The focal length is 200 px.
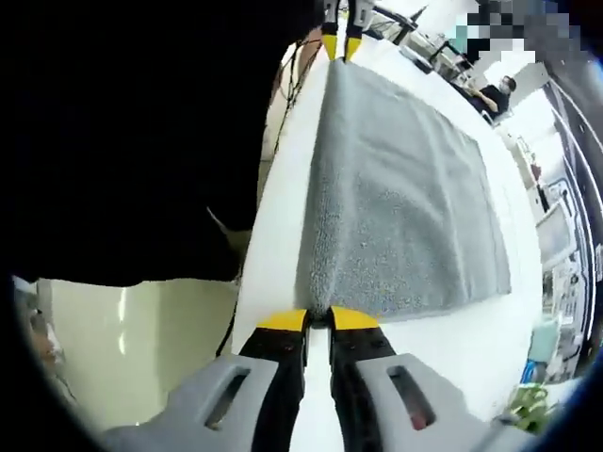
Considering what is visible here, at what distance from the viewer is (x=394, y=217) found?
0.162 metres

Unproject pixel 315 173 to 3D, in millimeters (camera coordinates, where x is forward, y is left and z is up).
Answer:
(158, -2, 36)

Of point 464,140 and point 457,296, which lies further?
point 464,140

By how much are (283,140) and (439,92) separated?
50.9cm

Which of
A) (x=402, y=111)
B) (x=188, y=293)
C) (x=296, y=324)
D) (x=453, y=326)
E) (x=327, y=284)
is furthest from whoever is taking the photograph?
(x=188, y=293)

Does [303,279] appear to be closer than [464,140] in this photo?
Yes

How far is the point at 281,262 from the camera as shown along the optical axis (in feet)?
0.421

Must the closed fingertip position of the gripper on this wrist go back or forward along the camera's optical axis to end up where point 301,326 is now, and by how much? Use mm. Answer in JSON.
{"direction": "back", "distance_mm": 41}

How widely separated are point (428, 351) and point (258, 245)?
18.2 cm

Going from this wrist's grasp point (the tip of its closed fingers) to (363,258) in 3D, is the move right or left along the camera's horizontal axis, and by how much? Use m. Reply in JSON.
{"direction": "right", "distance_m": 0.026}

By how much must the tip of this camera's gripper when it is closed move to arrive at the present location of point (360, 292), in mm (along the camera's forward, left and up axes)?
(5, -23, 3)

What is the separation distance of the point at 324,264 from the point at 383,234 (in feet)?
0.189

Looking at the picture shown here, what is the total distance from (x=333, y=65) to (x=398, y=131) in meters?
0.142

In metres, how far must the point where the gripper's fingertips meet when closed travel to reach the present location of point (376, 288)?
0.037

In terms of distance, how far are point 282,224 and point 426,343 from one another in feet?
0.555

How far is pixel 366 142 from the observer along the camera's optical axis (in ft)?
0.600

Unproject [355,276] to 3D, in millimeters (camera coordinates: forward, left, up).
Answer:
(136, -30, -41)

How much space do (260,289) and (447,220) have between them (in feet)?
0.655

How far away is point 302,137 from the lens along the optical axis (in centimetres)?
16.9

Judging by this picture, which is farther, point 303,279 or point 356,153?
point 356,153

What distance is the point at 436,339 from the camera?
14.1 centimetres

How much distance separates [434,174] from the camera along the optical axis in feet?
0.675

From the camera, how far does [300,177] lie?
0.154 m

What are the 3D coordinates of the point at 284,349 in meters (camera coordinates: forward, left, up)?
(0.066, 0.011, -0.052)

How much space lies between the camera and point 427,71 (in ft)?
1.332

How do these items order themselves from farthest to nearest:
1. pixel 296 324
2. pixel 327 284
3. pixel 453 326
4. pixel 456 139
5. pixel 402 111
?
pixel 456 139 > pixel 402 111 > pixel 453 326 > pixel 327 284 > pixel 296 324

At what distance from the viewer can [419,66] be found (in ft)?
1.324
